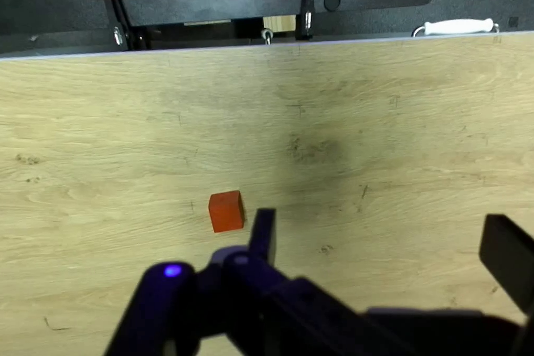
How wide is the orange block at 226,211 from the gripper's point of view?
~45 millimeters.
